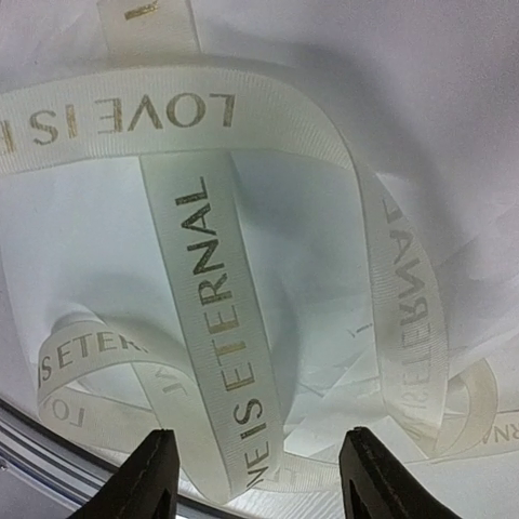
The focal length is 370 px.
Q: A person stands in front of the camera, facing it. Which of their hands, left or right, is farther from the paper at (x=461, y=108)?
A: right
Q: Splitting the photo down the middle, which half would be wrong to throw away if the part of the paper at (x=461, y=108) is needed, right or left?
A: right
